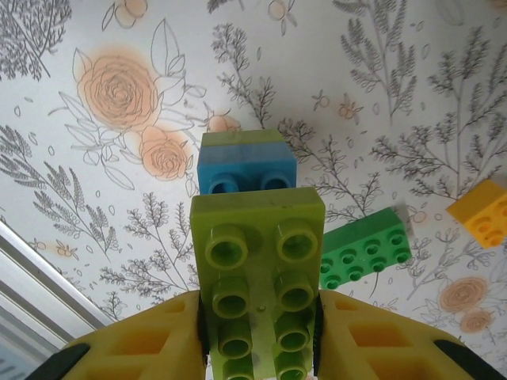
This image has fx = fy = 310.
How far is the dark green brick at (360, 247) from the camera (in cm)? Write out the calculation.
Physical span ≈ 3.6 cm
Endpoints: (351, 223), (370, 273)
Apparent span = sqrt((370 - 351)^2 + (273 - 223)^2) = 53 px
Depth = focal length * physical span / apparent span = 310 * 3.6 / 53 = 21.1 cm
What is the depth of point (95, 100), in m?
0.163
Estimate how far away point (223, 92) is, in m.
0.165
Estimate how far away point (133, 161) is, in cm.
18.0
